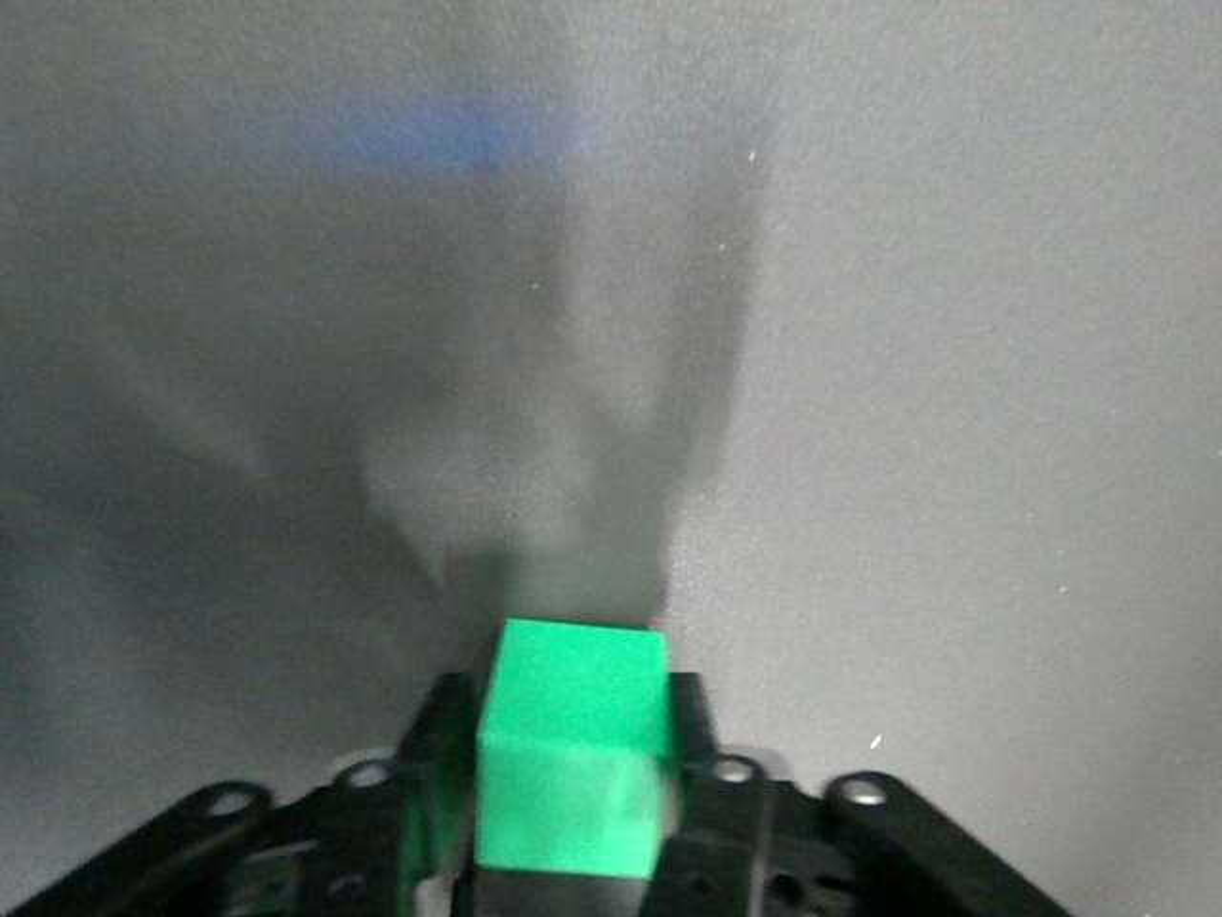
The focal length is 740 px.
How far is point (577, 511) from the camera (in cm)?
15.2
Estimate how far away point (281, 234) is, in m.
0.120
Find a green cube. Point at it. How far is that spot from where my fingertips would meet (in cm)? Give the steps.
Where the fingertips would meet: at (570, 746), depth ≈ 16.4 cm
Green cube: at (575, 726), depth ≈ 13.3 cm
Ahead = object depth − fingertip depth = 13.3 − 16.4 = -3.1 cm
Right of the fingertips ≈ 0.3 cm
Down from the fingertips ≈ -1.5 cm
Straight-line distance = √(ahead² + right² + down²) = √((-3.1)² + 0.3² + (-1.5)²) = 3.5 cm
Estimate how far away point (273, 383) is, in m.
0.131
